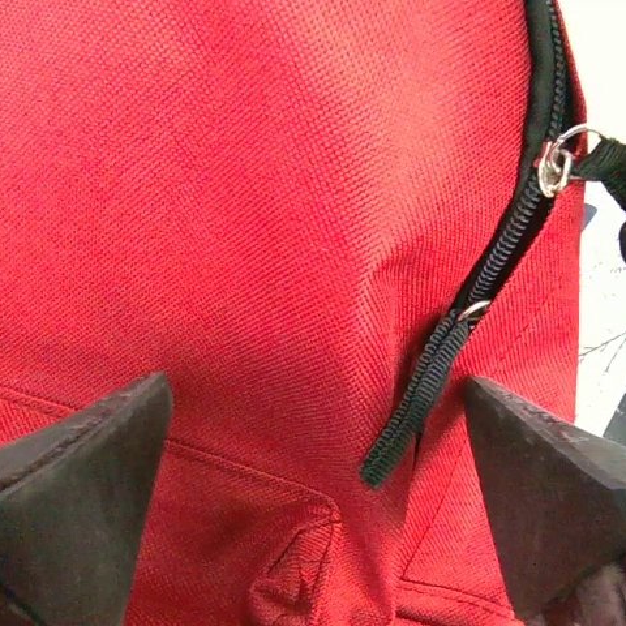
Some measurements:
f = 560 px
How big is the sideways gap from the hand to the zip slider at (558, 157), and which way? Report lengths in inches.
2.1 inches to the right
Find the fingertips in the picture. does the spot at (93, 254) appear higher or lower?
higher
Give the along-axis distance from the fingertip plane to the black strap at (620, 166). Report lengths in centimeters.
2.0 centimeters
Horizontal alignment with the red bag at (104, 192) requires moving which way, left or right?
left
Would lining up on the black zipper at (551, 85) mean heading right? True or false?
true
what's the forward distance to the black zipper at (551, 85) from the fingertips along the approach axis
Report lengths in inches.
1.1 inches
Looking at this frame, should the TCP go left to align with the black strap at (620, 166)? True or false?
false
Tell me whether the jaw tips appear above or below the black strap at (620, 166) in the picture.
below
